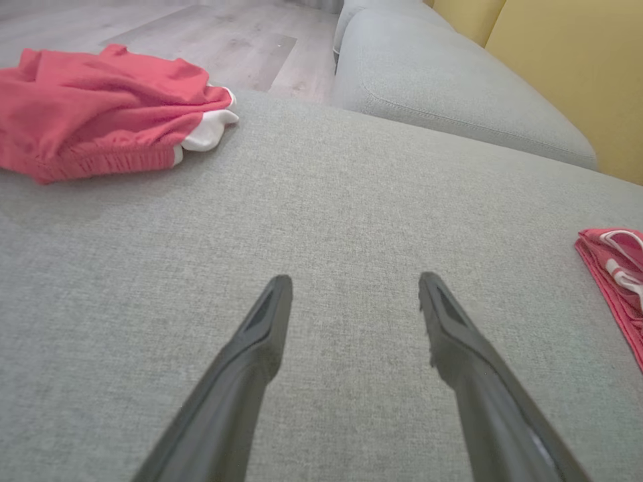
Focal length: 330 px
Please report the distance between the lens and the spot at (x=246, y=363). Report lengths in cm. Answer in a sentence. -> From where the picture was taken, the spot at (x=246, y=363) is about 7.4 centimeters away.
Please report the distance between the lens and the spot at (x=431, y=95). Report lengths in cm. Answer in a sentence. -> From where the picture was taken, the spot at (x=431, y=95) is about 62.6 centimeters away.
Please report the distance between the lens and the spot at (x=45, y=266). Report lengths in cm. Answer in a sentence. -> From where the picture was taken, the spot at (x=45, y=266) is about 17.6 centimeters away.
Please report the distance between the lens and the spot at (x=599, y=290). Report lengths in cm. Answer in a sentence. -> From where the picture was taken, the spot at (x=599, y=290) is about 22.3 centimeters away.
Please report the distance between the lens and the spot at (x=205, y=298). Report lengths in cm. Answer in a sentence. -> From where the picture was taken, the spot at (x=205, y=298) is about 17.6 centimeters away.
Please report the distance between the lens and the spot at (x=68, y=115). Report lengths in cm. Answer in a sentence. -> From where the picture was taken, the spot at (x=68, y=115) is about 18.8 centimeters away.
